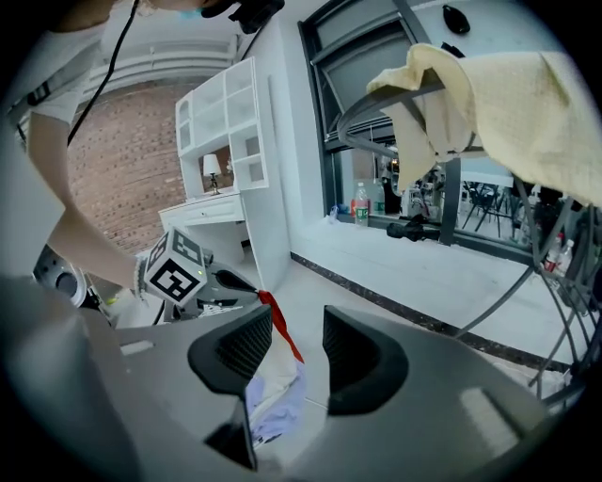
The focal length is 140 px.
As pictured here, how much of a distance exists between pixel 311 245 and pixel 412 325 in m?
0.869

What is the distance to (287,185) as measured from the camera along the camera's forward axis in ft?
3.850

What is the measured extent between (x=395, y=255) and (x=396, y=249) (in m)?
0.049

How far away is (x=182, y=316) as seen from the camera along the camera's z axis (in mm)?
184

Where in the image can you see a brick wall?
(113, 178)

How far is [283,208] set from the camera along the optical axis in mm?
1293

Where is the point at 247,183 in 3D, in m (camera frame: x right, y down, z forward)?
(-0.434, -0.459, 1.209)

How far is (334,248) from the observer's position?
959 mm

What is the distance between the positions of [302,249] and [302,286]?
347 mm

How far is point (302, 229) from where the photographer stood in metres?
1.186

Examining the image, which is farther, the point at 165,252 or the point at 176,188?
the point at 176,188

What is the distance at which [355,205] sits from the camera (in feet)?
3.428

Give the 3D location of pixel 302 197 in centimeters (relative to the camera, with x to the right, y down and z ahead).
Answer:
(4.9, -28.7, 108.8)

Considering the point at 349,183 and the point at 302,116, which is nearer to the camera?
the point at 302,116

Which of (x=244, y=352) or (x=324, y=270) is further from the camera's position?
(x=324, y=270)

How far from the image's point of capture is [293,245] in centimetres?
138.2

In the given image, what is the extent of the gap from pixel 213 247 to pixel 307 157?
1.123 m

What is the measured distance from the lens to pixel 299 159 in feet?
3.295
